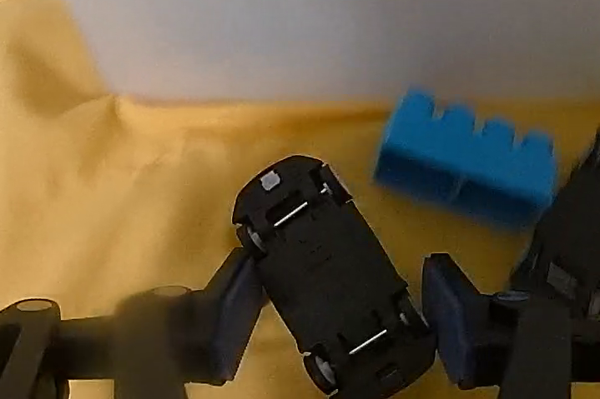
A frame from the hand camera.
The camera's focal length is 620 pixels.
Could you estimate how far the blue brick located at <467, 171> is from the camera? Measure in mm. 167 millimeters
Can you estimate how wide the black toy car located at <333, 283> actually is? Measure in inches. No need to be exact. 1 inch
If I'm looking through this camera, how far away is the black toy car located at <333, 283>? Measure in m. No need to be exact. 0.14 meters
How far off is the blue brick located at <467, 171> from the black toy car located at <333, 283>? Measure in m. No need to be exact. 0.05 meters
